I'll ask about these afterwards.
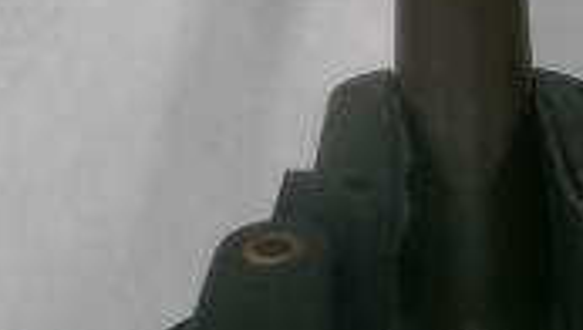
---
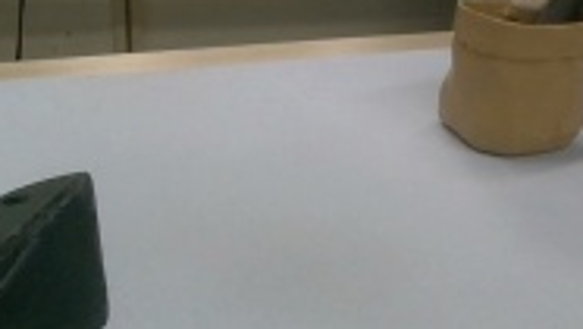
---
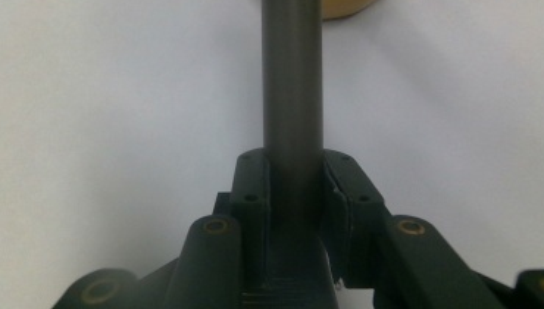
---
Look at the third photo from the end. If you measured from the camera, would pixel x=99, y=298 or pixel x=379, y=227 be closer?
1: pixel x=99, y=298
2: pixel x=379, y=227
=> 2
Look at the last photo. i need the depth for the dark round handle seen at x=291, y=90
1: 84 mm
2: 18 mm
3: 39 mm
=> 1
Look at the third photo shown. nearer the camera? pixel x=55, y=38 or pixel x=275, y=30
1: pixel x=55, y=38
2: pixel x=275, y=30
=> 2
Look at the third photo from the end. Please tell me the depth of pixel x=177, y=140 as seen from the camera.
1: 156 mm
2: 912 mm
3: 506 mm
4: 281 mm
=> 1
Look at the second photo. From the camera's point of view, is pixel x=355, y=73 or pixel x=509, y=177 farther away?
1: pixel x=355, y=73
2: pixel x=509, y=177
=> 1
